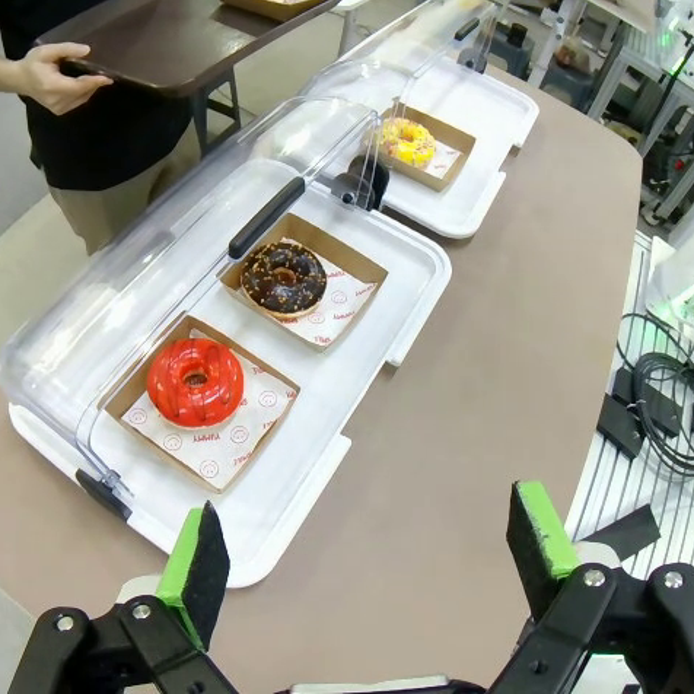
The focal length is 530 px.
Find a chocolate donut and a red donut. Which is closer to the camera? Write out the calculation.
Chocolate donut: pixel (282, 274), depth ≈ 56.8 cm
Red donut: pixel (194, 376), depth ≈ 50.0 cm
Compare the depths: 50.0 < 56.8
Answer: red donut
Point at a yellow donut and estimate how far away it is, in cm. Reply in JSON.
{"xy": [408, 140], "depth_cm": 71.7}
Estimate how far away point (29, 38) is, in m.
0.56
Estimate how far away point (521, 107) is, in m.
0.85
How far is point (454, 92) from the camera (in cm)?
84.9
